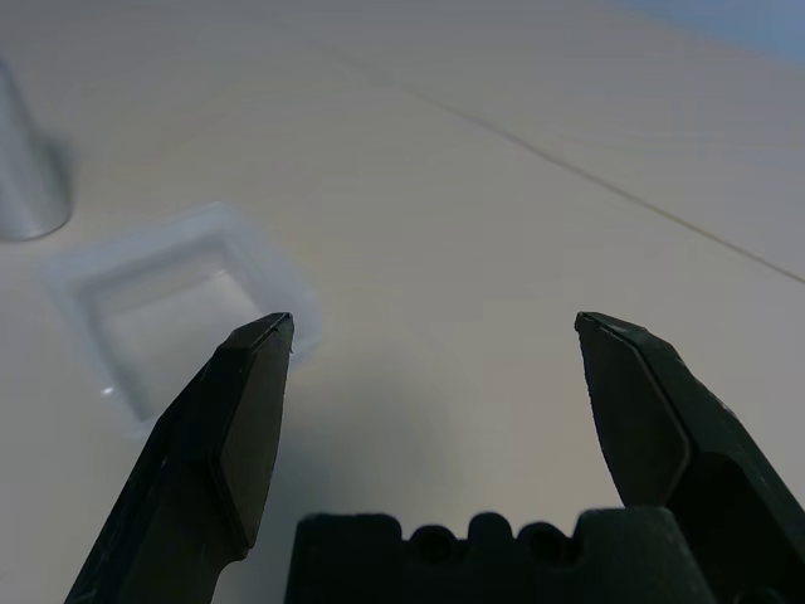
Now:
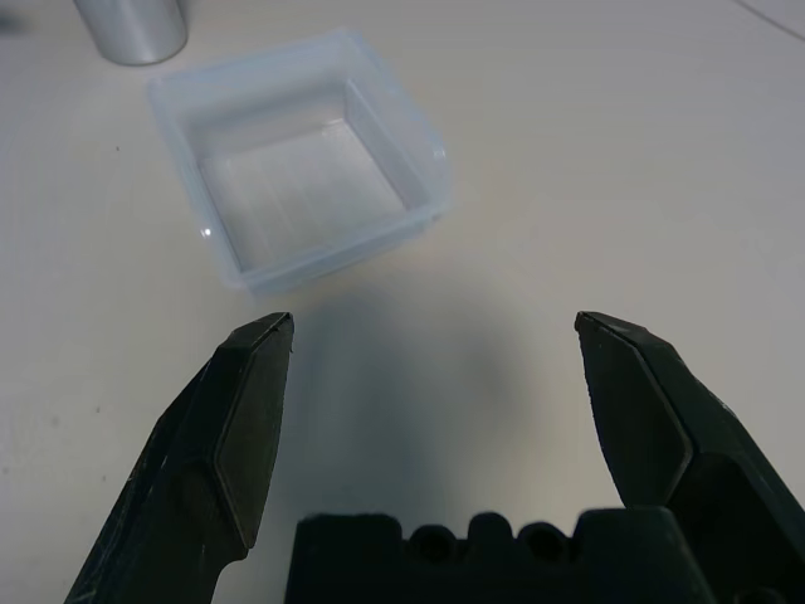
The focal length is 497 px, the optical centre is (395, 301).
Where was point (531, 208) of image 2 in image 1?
[392, 327]
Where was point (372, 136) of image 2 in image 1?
[251, 283]
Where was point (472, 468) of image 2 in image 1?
hidden
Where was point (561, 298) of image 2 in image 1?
[424, 400]
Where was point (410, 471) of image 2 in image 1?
hidden
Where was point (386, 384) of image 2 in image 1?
[281, 501]
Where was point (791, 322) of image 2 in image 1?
hidden
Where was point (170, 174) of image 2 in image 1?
[60, 337]
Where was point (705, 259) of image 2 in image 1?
[533, 350]
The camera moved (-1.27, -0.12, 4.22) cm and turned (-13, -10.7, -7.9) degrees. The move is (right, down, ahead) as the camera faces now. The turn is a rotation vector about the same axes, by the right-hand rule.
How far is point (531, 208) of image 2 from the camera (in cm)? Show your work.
Match in image 1: (392, 327)
Lens distortion: small
Corrected for the turn = (392, 327) rotated by (13, 10.7, 7.9) degrees = (491, 219)
Disparity in x = 491 - 531 = -40 px
Pixels from centre = 491 - 395 = 96 px
Depth = (focal length * move right - pixels from centre * move ahead) / disparity = (497 * (-1.27) - 96 * 4.22) / (-40) = (-631.19 - 405.12) / (-40) = -1036.31 / (-40) = 25.9 cm
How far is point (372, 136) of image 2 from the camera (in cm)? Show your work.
Match in image 1: (251, 283)
Lens distortion: small
Corrected for the turn = (251, 283) rotated by (13, 10.7, 7.9) degrees = (356, 156)
Disparity in y = 156 - 136 = 20 px
Pixels from centre = 156 - 301 = -145 px
Depth = (focal length * move down - pixels from centre * move ahead) / disparity = (497 * (-0.12) - (-145) * 4.22) / 20 = (-59.64 - (-611.9)) / 20 = 552.26 / 20 = 27.6 cm
